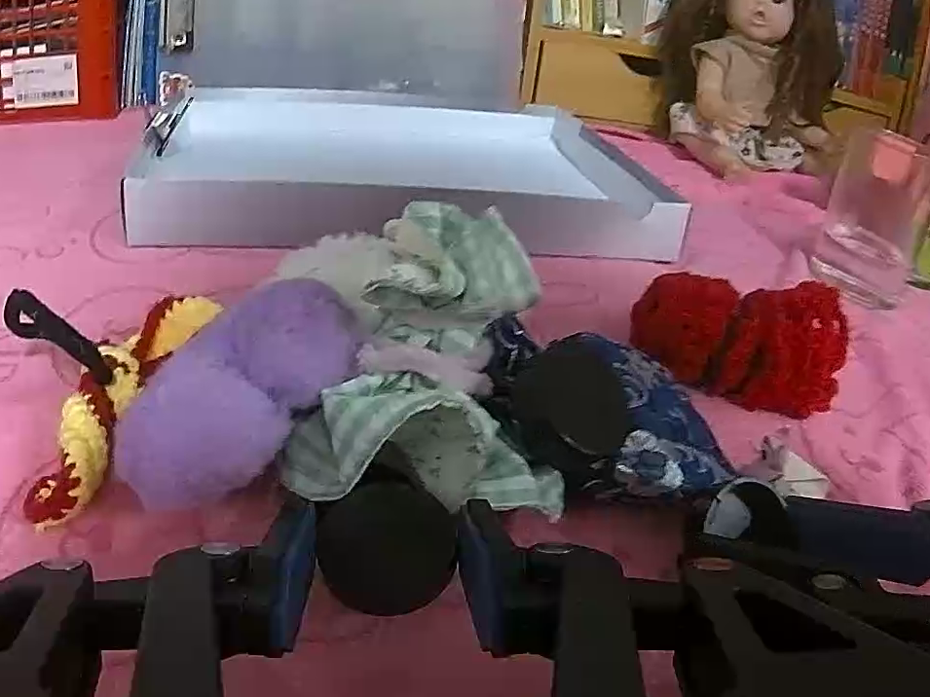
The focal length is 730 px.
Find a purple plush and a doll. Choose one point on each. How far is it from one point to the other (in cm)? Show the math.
Purple plush: at (207, 423), depth: about 17.2 cm
Doll: at (748, 41), depth: about 57.8 cm
Difference across the image: about 48.2 cm
Depth difference = 57.8 - 17.2 = 40.6 cm
Straight-line distance = sqrt(difference across the image^2 + depth difference^2) = sqrt(48.2^2 + 40.6^2) = 63.0 cm
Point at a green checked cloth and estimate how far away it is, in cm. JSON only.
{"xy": [462, 270], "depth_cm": 18.0}
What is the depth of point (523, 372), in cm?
18.6
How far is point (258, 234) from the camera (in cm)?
34.8
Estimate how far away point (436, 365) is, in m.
0.19
